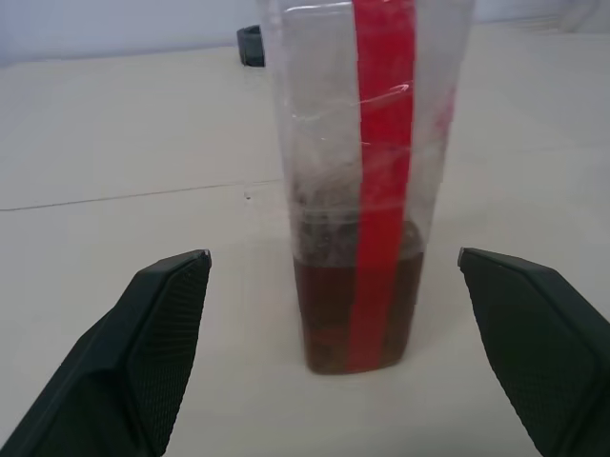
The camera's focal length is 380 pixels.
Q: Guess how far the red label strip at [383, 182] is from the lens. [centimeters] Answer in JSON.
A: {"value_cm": 9.8}
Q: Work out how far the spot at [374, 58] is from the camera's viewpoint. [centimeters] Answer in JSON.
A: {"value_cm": 8.3}
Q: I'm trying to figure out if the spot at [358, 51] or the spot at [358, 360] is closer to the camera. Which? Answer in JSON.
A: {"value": "spot at [358, 51]"}
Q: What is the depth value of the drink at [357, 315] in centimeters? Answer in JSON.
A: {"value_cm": 12.6}
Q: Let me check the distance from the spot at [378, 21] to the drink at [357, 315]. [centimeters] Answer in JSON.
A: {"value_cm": 8.7}
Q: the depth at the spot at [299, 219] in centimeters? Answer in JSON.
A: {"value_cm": 10.7}
